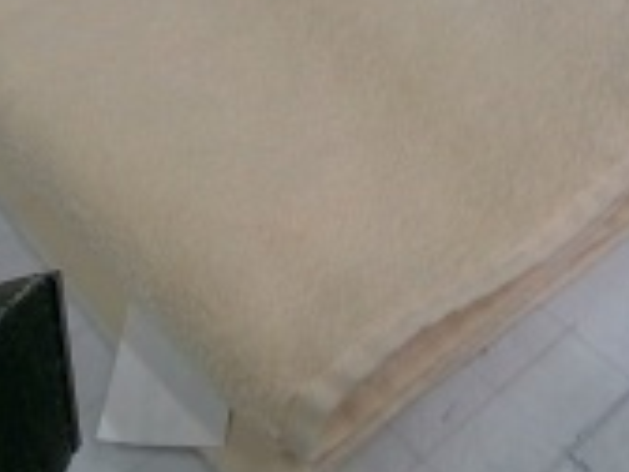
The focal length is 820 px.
<question>Range to the point at (585,297)?</question>
<answer>About 0.191 m.</answer>
<question>how far away is the point at (451,31) from the camera in this shot</question>
<answer>About 0.212 m.</answer>
<question>Need depth of the point at (260,159) from the camera.</question>
<answer>About 0.186 m.</answer>
<question>Determine whether the point at (600,470) is positioned at a distance of less than 0.3 m from the camera.</question>
<answer>Yep.</answer>
<question>the depth at the point at (323,80)?</question>
<answer>About 0.205 m.</answer>
<question>Depth estimate for the point at (320,260), please.</question>
<answer>About 0.165 m.</answer>
<question>How far does the point at (204,368) lie from the point of view of this shot?</question>
<answer>About 0.159 m.</answer>
<question>What is the distance between the point at (600,470) and the point at (204,368), measured point to point?</question>
<answer>About 0.084 m.</answer>
